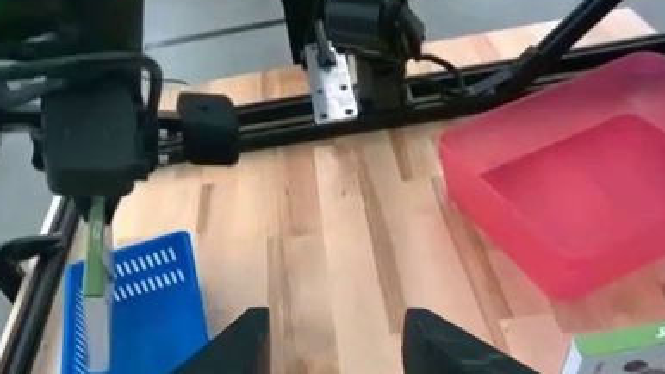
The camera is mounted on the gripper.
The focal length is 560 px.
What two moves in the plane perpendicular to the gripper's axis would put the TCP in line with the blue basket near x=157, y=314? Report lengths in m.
0.132 metres left and 0.191 metres down.
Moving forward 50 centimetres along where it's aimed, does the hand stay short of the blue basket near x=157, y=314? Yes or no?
No.
